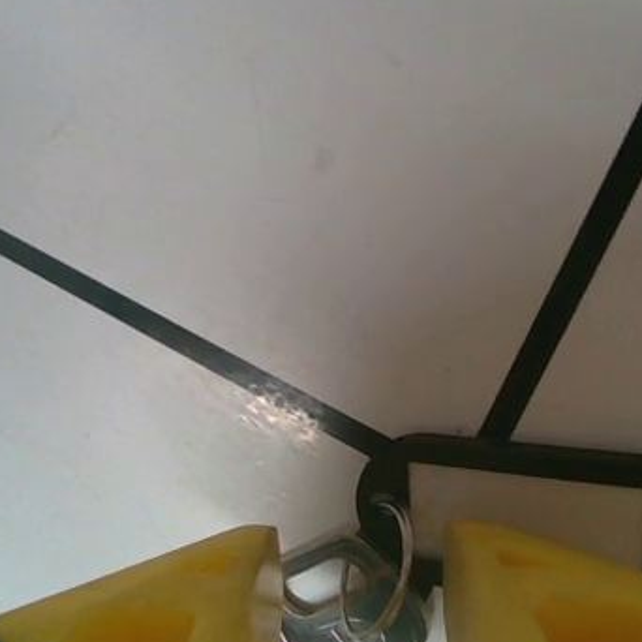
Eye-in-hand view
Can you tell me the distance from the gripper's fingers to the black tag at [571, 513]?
1.1 inches

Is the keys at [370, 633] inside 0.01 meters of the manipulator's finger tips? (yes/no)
no

